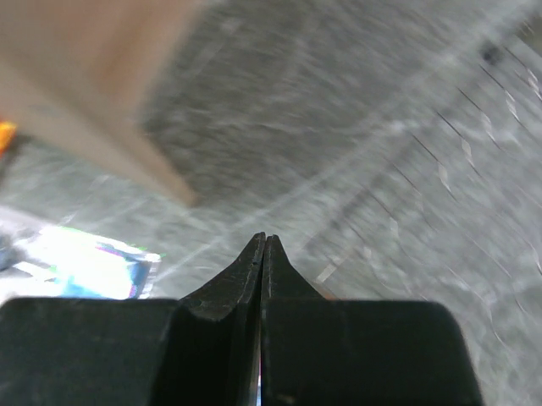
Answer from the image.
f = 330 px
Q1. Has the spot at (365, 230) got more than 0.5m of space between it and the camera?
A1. No.

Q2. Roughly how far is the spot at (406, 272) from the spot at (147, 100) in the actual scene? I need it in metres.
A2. About 0.346m.

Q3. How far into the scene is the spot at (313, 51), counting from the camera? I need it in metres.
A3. About 0.400m.

